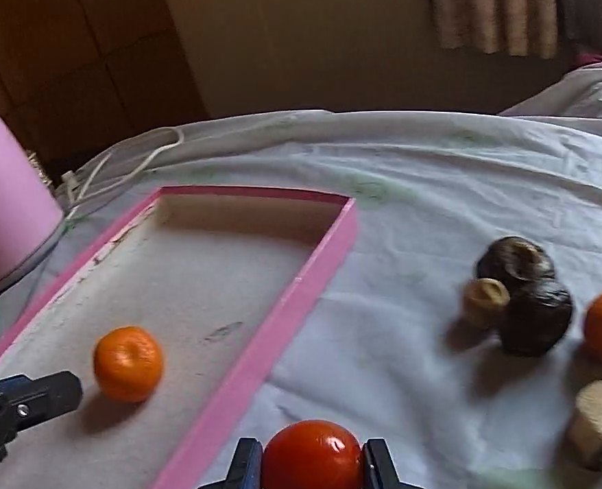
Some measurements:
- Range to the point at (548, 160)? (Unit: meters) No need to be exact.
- approx. 0.33 m
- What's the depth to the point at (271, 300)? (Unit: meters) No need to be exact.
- approx. 0.26 m
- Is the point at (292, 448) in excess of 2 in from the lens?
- yes
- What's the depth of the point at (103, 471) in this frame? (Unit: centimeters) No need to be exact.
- approx. 18 cm
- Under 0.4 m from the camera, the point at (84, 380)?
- yes
